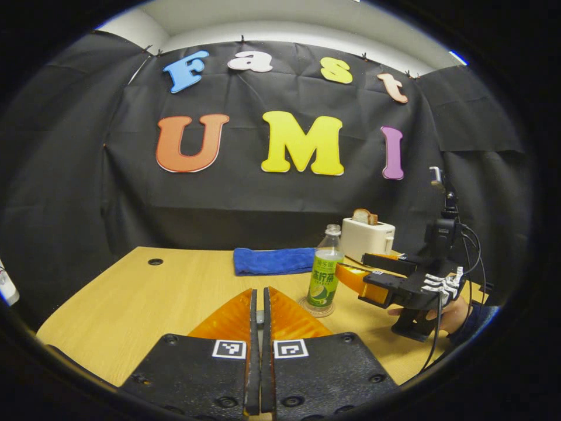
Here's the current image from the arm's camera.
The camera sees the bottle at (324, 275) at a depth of 31.0 cm.
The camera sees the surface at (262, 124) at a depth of 69.5 cm.
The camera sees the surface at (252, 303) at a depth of 11.6 cm.
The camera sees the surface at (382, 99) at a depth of 76.2 cm.
